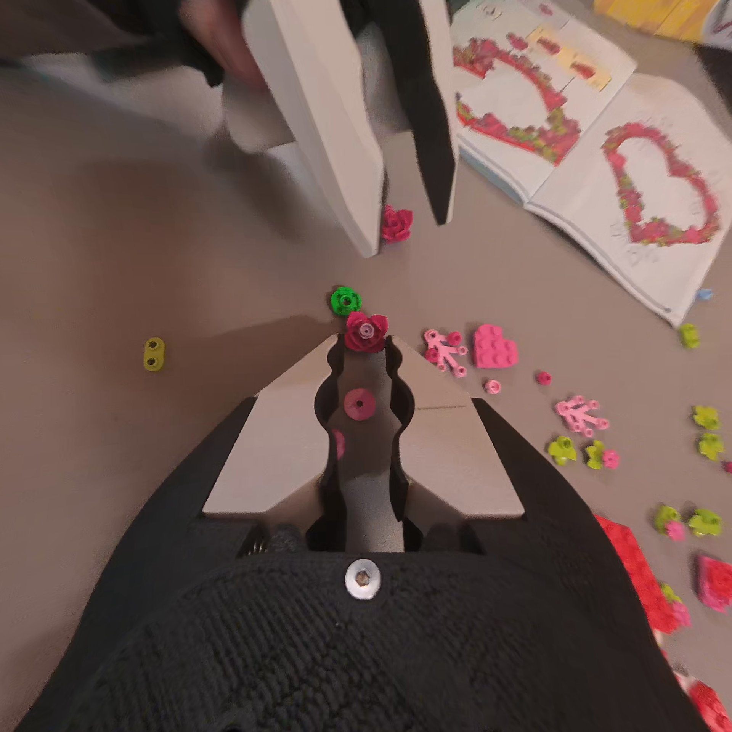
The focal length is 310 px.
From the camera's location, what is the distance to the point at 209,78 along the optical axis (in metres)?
0.119

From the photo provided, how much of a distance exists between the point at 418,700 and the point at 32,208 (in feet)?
0.768

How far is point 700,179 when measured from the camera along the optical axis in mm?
223

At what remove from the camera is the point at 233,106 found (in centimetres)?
10.6

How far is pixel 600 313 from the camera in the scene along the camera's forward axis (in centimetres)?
19.0

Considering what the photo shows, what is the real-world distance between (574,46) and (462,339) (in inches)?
10.01

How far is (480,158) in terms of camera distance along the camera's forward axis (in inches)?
7.65

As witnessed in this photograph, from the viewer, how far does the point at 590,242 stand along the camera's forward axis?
19.3 centimetres

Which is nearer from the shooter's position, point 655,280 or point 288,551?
point 288,551

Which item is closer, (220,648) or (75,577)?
(220,648)

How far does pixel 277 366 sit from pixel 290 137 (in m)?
0.094

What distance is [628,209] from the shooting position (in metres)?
0.205

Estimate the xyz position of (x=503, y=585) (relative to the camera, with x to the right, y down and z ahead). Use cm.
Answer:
(2.2, 3.5, 4.9)

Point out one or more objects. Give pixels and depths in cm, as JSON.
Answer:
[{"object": "dark-pink rose", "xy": [366, 331], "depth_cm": 14.8}]

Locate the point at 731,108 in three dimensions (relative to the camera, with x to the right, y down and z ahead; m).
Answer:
(0.298, -0.210, 0.250)

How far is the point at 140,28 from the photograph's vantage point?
131 millimetres

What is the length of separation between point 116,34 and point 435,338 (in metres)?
0.207

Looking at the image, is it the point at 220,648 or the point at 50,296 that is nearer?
the point at 220,648
